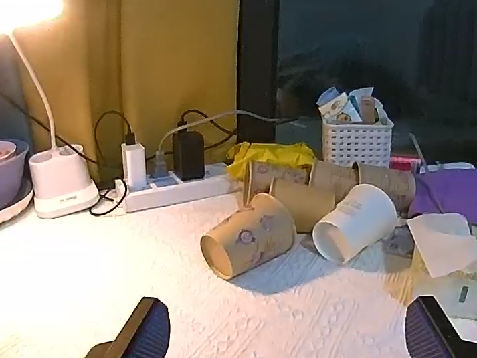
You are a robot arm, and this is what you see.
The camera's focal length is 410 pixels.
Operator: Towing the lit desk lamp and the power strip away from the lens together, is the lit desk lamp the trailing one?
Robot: yes
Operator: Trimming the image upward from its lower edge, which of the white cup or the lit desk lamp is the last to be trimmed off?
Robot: the lit desk lamp
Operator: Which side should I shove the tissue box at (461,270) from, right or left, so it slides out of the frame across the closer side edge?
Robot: left
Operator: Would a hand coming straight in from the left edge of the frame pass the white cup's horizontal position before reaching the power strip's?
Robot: no
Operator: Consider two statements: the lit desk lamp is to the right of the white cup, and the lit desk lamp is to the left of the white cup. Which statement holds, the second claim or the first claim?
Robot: the second claim
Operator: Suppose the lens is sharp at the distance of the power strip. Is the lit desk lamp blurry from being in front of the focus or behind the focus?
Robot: in front of the focus
